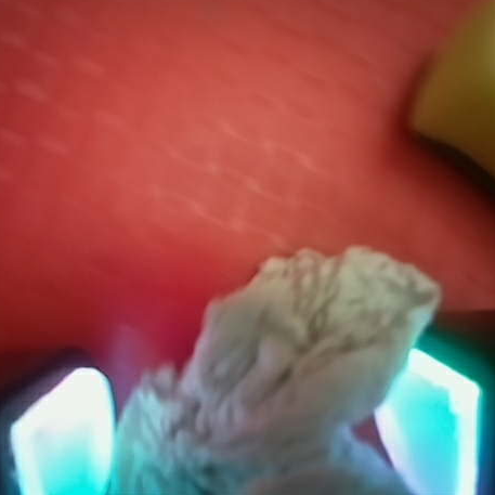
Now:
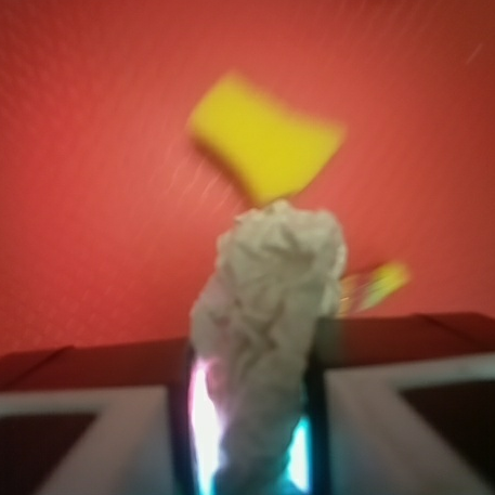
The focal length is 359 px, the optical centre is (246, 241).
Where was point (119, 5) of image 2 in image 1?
out of view
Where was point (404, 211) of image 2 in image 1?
out of view
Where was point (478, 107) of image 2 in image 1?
out of view
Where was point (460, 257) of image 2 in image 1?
out of view
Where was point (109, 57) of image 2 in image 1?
out of view
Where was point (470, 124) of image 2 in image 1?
out of view
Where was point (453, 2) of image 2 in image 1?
out of view
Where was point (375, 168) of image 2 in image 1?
out of view
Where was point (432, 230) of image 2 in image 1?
out of view
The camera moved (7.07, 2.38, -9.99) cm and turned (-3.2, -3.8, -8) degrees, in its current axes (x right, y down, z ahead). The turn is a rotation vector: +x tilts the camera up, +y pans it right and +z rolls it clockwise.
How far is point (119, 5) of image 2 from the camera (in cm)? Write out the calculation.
In image 1: out of view, so can't triangulate
Depth ≈ 16.4 cm
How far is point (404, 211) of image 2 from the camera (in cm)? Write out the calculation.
In image 1: out of view, so can't triangulate
Depth ≈ 18.1 cm
